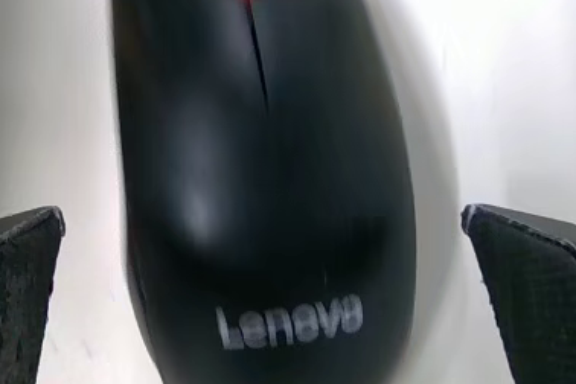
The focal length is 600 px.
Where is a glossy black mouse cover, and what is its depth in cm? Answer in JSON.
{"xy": [273, 267], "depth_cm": 10.0}
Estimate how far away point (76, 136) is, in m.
0.14
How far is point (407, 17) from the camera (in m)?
0.15
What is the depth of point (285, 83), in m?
0.11
